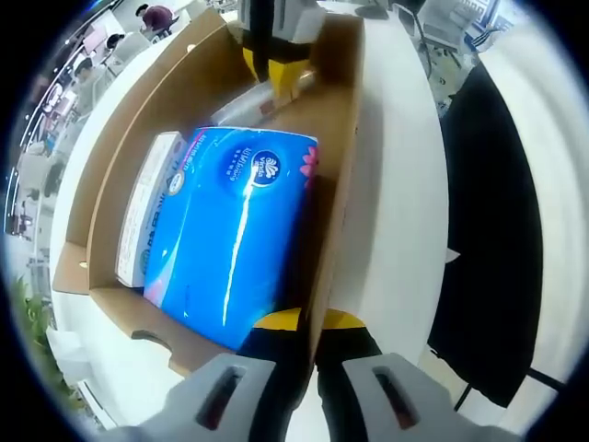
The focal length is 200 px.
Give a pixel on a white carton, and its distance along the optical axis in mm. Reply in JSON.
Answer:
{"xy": [143, 216], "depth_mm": 96}

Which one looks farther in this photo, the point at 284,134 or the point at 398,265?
the point at 398,265

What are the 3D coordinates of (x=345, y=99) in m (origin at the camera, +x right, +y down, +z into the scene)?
(0.041, -0.126, 0.166)

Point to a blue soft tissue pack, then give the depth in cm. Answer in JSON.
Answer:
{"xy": [230, 239], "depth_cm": 9.4}

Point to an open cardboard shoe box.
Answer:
[336, 175]

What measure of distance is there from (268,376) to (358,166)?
0.538 feet

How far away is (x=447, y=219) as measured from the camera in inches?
5.87

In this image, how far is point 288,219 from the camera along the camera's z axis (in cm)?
10.0

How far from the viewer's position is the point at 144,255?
0.329 feet

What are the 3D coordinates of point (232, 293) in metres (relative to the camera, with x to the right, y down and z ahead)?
(-0.037, 0.035, 0.090)

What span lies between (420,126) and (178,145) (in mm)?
233

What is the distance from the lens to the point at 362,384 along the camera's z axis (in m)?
0.04

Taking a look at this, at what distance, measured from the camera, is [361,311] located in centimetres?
14.1

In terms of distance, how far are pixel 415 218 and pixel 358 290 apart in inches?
3.12

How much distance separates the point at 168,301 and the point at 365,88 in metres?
0.28

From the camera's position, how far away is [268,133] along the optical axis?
4.19 inches

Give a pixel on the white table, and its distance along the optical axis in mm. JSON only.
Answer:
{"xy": [396, 184], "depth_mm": 158}

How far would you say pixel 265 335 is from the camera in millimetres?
73

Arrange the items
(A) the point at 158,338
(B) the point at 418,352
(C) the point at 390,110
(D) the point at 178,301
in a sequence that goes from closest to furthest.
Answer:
(A) the point at 158,338 < (D) the point at 178,301 < (B) the point at 418,352 < (C) the point at 390,110

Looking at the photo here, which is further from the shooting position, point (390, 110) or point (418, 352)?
point (390, 110)

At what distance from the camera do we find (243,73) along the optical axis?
160 mm
